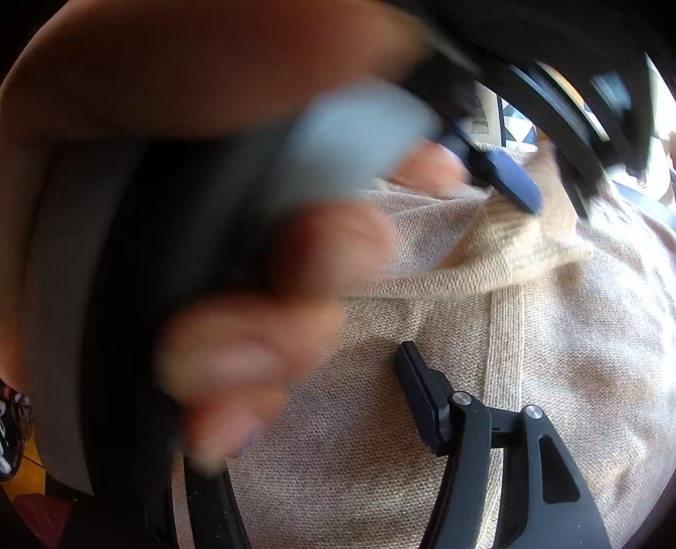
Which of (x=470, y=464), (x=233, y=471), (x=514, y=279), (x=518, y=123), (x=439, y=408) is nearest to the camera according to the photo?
(x=470, y=464)

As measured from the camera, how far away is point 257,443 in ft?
0.343

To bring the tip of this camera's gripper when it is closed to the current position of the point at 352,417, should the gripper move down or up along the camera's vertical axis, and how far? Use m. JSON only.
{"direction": "down", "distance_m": 0.023}

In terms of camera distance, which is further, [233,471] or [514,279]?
[514,279]

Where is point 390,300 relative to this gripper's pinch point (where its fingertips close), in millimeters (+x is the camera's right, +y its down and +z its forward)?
(31, -26, 14)

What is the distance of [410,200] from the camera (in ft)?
0.656

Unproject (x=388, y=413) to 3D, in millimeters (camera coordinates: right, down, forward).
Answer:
(24, 57, 101)

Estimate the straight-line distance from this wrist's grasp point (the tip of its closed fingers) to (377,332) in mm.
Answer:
25

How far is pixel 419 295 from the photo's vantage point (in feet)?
0.440

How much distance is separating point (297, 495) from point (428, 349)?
9.2 centimetres

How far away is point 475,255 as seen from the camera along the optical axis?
4.65 inches

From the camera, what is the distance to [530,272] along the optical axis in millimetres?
117

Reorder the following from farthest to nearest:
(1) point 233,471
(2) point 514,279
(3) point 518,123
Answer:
(3) point 518,123 → (2) point 514,279 → (1) point 233,471

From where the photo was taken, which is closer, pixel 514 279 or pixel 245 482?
pixel 245 482

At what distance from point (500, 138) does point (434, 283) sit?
64.0cm

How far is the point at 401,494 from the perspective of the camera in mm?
74

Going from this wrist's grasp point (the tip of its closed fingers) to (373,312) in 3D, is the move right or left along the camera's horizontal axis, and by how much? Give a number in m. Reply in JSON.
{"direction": "right", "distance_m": 0.021}

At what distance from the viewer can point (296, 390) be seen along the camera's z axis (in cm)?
12.1

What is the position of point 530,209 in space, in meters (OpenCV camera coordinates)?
(0.102, -0.038, 0.102)

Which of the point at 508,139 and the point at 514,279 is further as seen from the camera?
the point at 508,139

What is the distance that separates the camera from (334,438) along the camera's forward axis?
0.099 m

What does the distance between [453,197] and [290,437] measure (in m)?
0.207

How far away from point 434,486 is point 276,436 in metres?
0.075

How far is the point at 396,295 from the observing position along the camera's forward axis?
140 millimetres

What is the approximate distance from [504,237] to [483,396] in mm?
78

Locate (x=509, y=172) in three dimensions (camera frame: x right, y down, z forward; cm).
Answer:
(8.4, -5.2, 9.4)

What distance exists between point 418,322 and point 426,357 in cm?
2.1
